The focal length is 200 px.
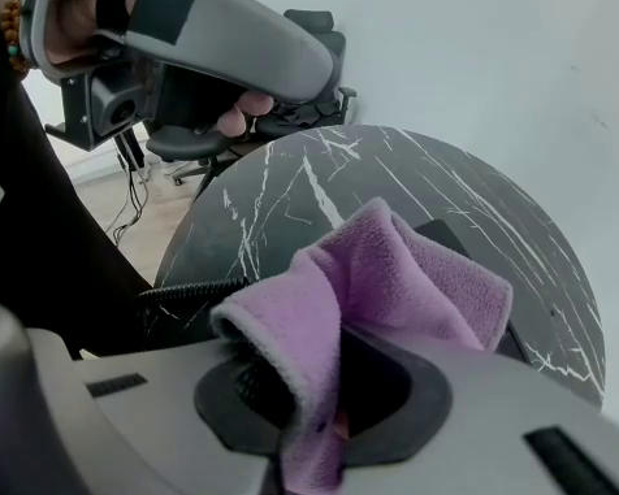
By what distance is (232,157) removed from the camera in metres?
1.21

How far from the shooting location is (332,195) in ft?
0.90

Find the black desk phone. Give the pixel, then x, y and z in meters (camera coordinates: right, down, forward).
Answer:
[444, 233], at (0.097, -0.009, 0.123)

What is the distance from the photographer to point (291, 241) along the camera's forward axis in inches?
8.96

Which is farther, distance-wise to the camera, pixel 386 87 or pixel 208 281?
pixel 386 87

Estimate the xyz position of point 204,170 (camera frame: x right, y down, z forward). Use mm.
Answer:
(-722, -503, 1201)

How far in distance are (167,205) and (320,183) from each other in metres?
1.37

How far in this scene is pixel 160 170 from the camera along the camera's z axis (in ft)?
4.58

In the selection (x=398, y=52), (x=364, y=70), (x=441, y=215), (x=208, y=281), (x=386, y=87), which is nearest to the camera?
(x=208, y=281)

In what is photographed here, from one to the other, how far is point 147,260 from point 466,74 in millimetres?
1704

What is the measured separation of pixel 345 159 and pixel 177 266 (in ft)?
1.02

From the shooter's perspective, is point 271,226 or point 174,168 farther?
point 174,168

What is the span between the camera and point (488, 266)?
21.4cm

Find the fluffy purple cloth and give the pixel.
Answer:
(386, 272)

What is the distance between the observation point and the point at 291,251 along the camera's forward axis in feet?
0.72

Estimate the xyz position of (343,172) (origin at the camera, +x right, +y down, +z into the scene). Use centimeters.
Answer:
(5.7, -12.5, 30.7)

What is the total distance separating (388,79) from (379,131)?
0.67 meters

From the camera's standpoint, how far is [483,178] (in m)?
0.34

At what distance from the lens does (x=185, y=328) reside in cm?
16.7
